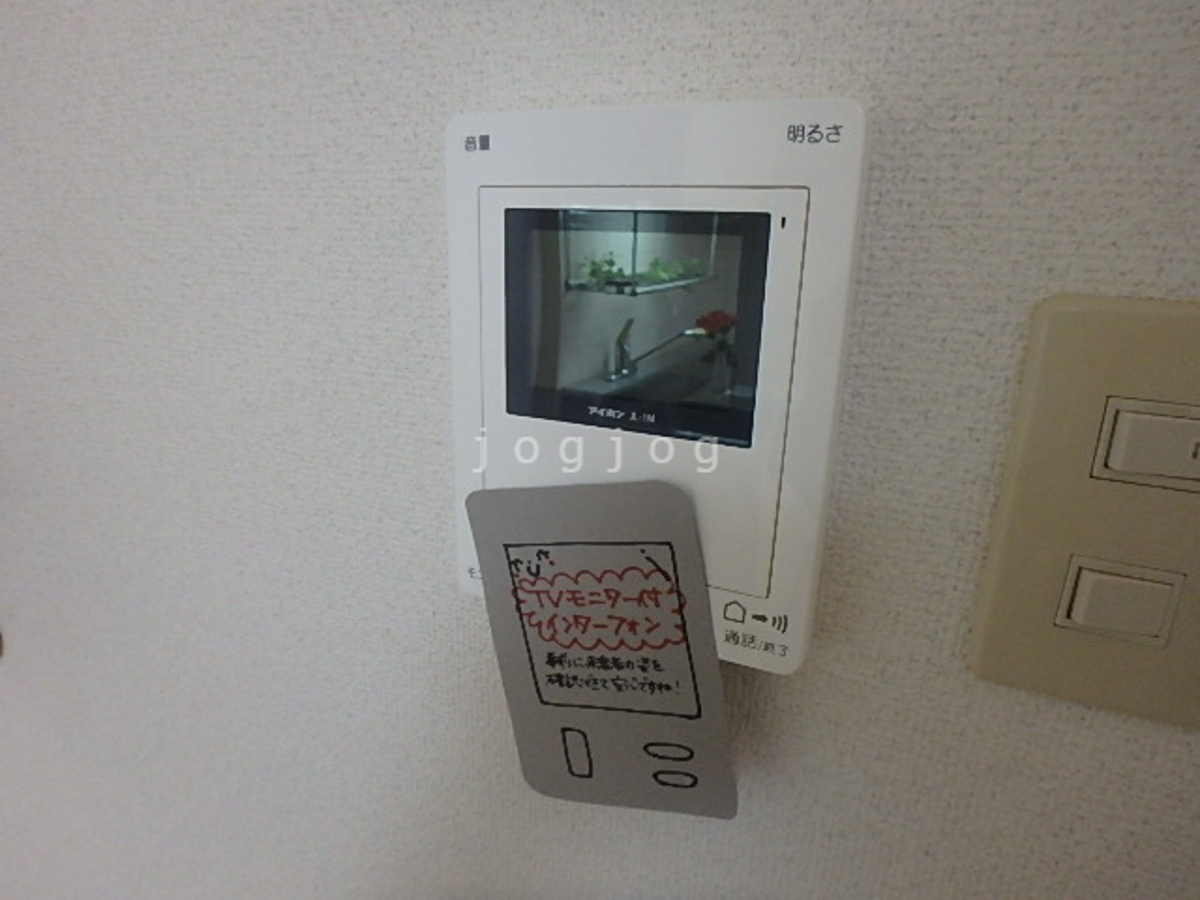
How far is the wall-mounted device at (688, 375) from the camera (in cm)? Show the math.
Edge pixels: (758, 100), (761, 672)
Physical size ≈ 19.4 cm
Size in the image = √((761 − 758)² + (672 − 100)²) = 572 px
Focal length ≈ 730 px
Distance from the camera = focal length × physical size ÷ size in the image = 730 × 19.4 ÷ 572 = 24.8 cm
